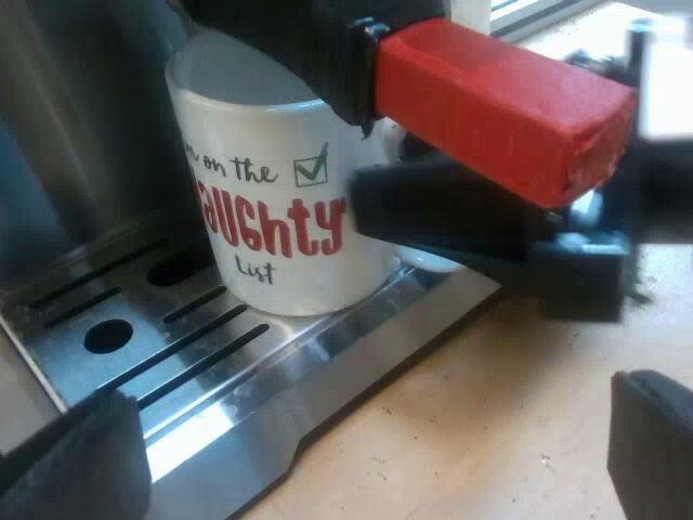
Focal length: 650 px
In three-dimensional space, how far apart are the point at 132,114 and the drip tray located at 119,379?
1. 6.4 centimeters
2. 38.4 centimeters
3. 21.2 centimeters
4. 11.7 centimeters
Answer: 4
Estimate how far from the lens the point at 604,248 is.
1. 28.6 centimeters
2. 56.5 centimeters
3. 7.3 centimeters
4. 14.5 centimeters
Answer: 4
Which would the camera see as farther away: the wooden table located at 487,433 or the drip tray located at 119,379?
1. the drip tray
2. the wooden table
Answer: 2
Which is the more faraway one, the mug located at 271,206 or the espresso machine located at 65,141?
1. the mug
2. the espresso machine
Answer: 2
